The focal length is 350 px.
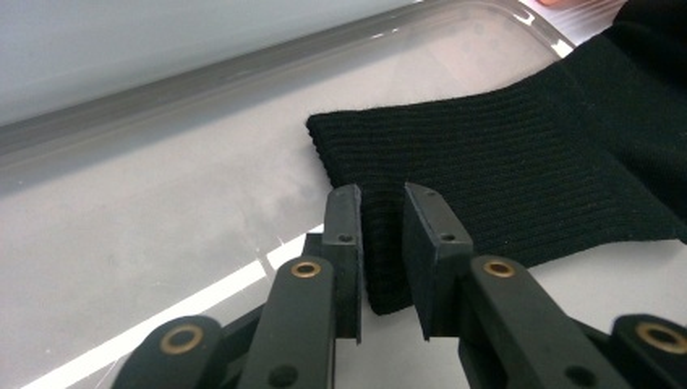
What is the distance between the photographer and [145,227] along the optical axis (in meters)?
0.109

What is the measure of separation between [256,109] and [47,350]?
3.83 inches

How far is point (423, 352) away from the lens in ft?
0.345

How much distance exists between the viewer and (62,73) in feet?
0.349

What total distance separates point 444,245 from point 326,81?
4.03 inches

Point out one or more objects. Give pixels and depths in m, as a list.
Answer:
- tray (162, 226): 0.110 m
- ribbed cuff (503, 153): 0.127 m

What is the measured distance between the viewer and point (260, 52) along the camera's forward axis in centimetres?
14.5

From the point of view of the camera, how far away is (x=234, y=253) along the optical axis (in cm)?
11.0

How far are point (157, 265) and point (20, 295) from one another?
0.113 feet

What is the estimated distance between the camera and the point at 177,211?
11.3 cm

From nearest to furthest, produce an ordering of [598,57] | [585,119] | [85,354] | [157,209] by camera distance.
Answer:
[85,354] < [157,209] < [585,119] < [598,57]

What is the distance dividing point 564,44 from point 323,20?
0.136 m

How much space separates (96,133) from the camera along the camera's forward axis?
0.395 ft

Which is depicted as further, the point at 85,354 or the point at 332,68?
the point at 332,68

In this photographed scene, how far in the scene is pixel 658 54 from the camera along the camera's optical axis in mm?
162

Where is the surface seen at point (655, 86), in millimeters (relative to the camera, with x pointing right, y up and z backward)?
(149, 51, -166)

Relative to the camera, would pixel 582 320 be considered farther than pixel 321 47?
No

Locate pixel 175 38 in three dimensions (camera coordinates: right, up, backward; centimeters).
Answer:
(-5.7, 5.3, -11.8)
